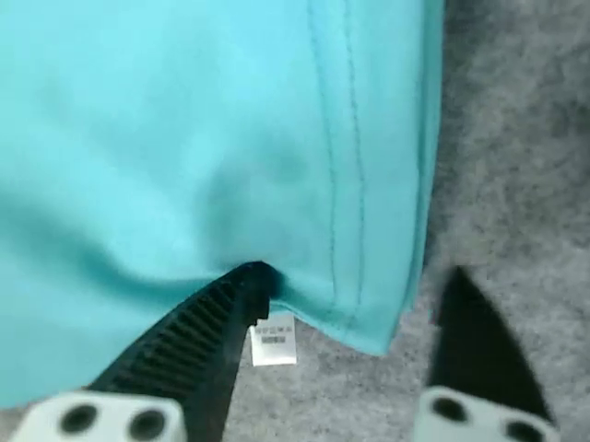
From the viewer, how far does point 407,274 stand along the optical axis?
11.1cm

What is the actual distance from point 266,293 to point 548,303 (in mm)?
82

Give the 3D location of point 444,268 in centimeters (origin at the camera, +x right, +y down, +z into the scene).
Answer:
(4.4, 1.5, 11.8)

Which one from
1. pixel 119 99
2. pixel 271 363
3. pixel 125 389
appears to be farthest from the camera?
pixel 271 363

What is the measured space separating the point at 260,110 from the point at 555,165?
73 millimetres

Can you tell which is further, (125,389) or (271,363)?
(271,363)

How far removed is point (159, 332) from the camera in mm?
93

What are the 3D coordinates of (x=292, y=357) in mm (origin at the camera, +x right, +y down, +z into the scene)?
(1, 47, 138)

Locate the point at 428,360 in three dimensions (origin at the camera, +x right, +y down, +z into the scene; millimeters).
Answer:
(45, 47, 135)

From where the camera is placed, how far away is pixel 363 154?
98mm

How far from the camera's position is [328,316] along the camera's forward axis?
120mm

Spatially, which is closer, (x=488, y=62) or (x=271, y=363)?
(x=488, y=62)

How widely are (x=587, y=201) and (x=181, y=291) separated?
0.11 m

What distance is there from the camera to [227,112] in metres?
0.10

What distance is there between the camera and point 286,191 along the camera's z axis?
109 millimetres

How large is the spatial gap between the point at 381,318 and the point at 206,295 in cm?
4.9

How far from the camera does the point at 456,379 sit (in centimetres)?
8.3

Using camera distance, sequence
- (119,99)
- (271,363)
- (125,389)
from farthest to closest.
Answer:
1. (271,363)
2. (119,99)
3. (125,389)

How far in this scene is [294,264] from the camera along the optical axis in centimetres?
11.8

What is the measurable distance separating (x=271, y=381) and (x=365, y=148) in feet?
0.29

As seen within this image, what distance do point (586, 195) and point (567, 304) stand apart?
0.04 m

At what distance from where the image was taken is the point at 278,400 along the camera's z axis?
14.8 cm

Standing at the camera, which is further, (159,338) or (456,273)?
(456,273)
